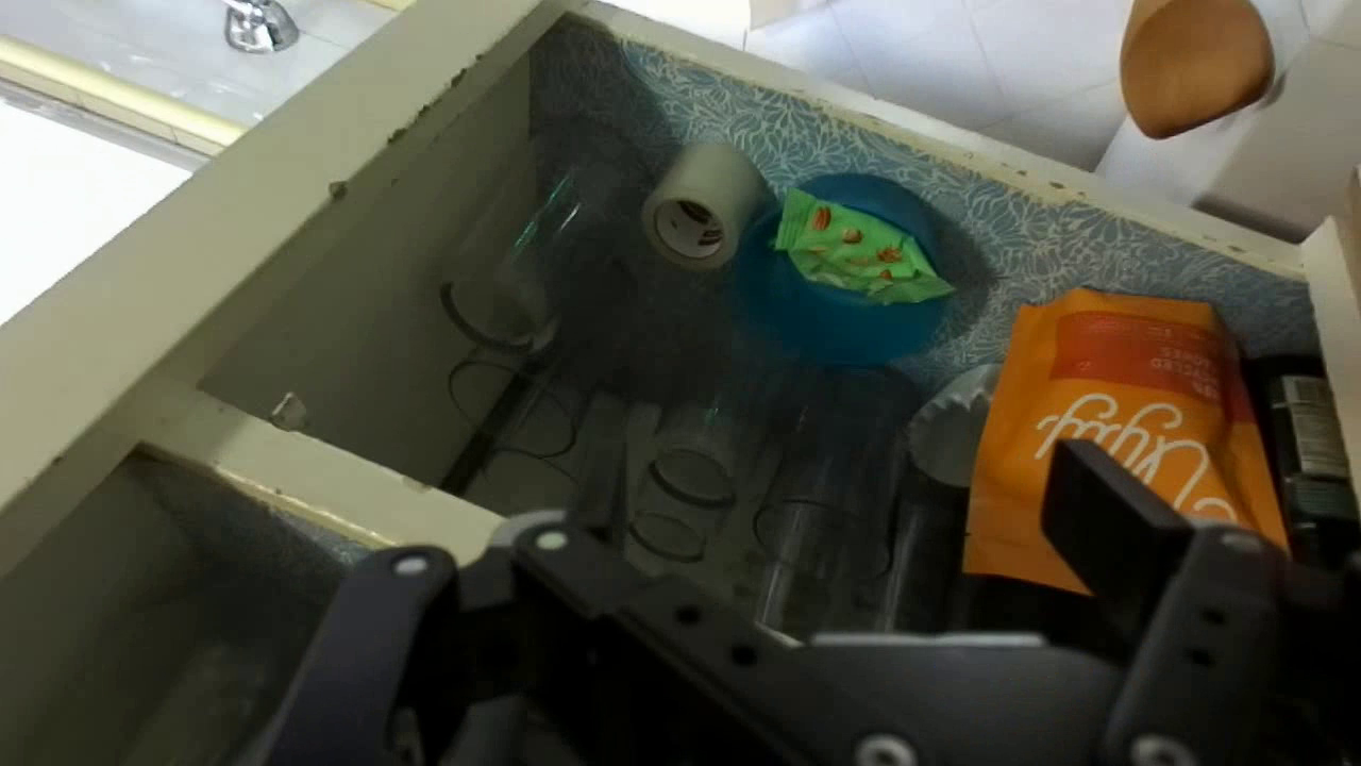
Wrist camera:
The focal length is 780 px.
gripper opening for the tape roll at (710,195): 7.5 centimetres
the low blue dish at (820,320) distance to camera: 46.4 centimetres
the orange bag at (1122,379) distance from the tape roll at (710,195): 23.0 centimetres
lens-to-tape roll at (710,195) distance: 42.7 centimetres
